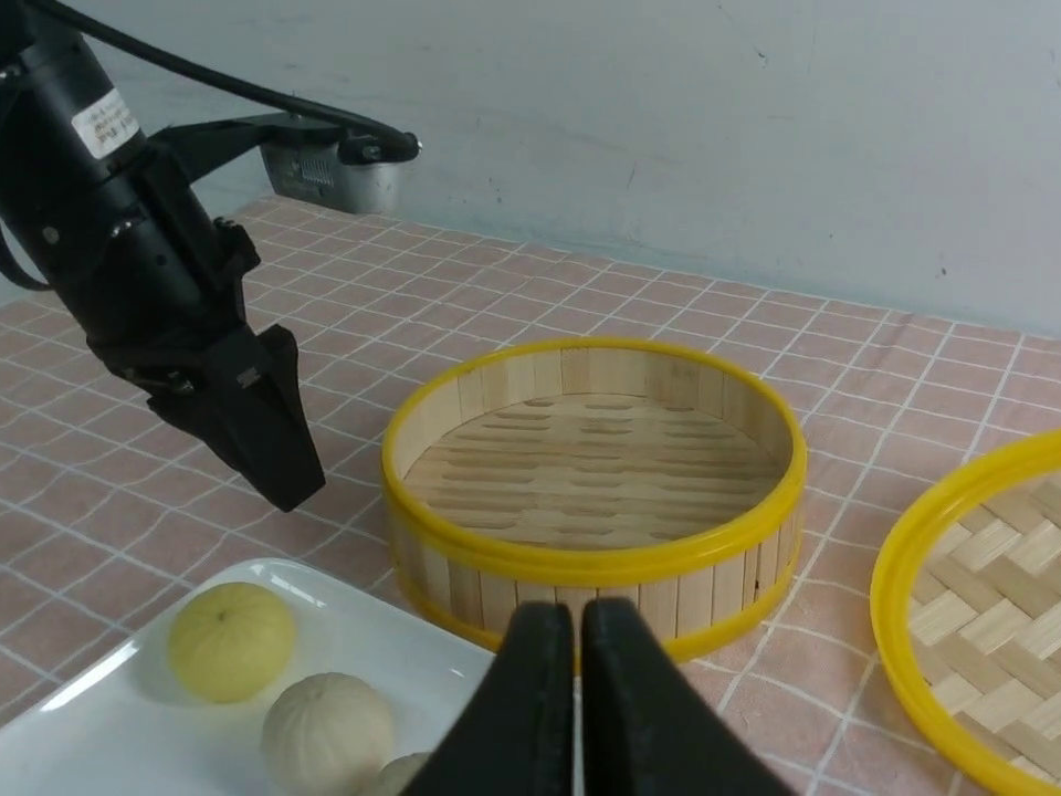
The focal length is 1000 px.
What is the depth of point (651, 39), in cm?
82.3
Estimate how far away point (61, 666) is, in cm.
50.3
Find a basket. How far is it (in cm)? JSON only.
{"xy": [596, 457], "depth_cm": 59.1}
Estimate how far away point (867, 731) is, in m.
0.435
